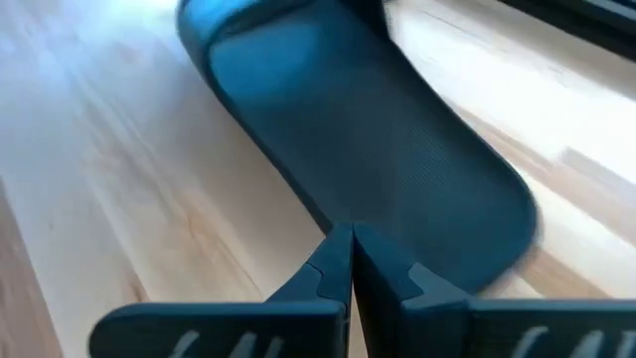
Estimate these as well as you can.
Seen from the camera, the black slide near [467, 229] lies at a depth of 15.2 cm.
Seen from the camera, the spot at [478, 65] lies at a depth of 19.7 cm.
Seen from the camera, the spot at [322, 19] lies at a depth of 22.2 cm.
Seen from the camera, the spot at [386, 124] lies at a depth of 18.2 cm.
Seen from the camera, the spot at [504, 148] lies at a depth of 16.9 cm.
